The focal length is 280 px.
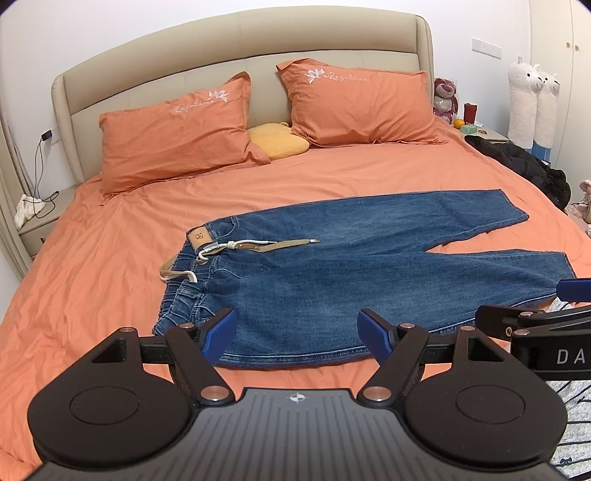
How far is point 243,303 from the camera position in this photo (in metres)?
0.445

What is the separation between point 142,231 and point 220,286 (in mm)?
400

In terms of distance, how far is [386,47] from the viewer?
3.422ft

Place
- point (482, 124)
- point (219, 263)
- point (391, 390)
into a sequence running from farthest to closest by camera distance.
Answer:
point (482, 124)
point (219, 263)
point (391, 390)

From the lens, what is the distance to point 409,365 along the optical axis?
0.072 m

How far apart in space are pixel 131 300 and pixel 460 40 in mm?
2047

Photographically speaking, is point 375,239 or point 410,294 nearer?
point 410,294

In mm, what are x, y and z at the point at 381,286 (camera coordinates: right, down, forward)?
(155, 70, 477)

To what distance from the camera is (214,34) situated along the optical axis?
34.56 inches

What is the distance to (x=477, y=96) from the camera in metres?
1.320

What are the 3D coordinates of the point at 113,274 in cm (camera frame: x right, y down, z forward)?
(-44.7, 6.6, 56.0)

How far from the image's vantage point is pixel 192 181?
2.933 ft

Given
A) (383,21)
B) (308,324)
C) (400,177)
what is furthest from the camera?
(383,21)

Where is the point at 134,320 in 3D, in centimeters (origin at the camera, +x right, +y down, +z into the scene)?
(-31.7, 14.2, 45.7)

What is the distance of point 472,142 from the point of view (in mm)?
962

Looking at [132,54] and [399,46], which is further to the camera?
[399,46]

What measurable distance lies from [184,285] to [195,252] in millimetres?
113

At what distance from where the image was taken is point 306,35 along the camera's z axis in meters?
0.962

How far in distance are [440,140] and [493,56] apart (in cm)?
109.3

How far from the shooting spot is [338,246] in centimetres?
57.7

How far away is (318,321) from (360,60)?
1.216 m

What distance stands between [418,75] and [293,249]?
113.0cm

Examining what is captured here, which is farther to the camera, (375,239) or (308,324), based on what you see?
(375,239)
